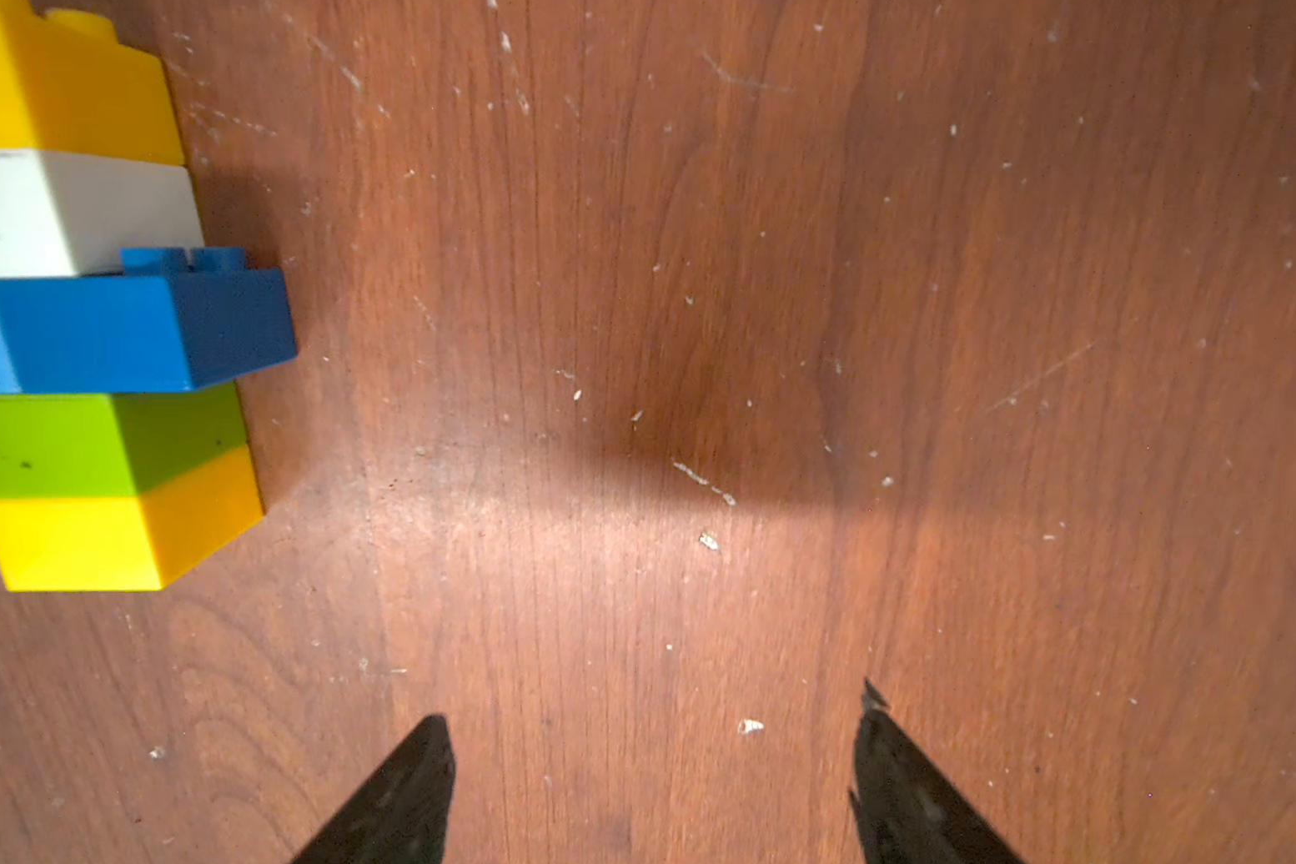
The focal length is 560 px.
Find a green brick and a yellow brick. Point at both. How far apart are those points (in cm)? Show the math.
Green brick: pixel (37, 446), depth ≈ 10.0 cm
Yellow brick: pixel (4, 77), depth ≈ 8.4 cm
Difference in the image plane ≈ 5.4 cm
Depth difference = 10.0 − 8.4 = 1.6 cm
Distance = √(difference in the image plane² + depth difference²) = √(5.4² + 1.6²) = 5.6 cm
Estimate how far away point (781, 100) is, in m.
0.11
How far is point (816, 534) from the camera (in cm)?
14.1
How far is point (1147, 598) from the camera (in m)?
0.15
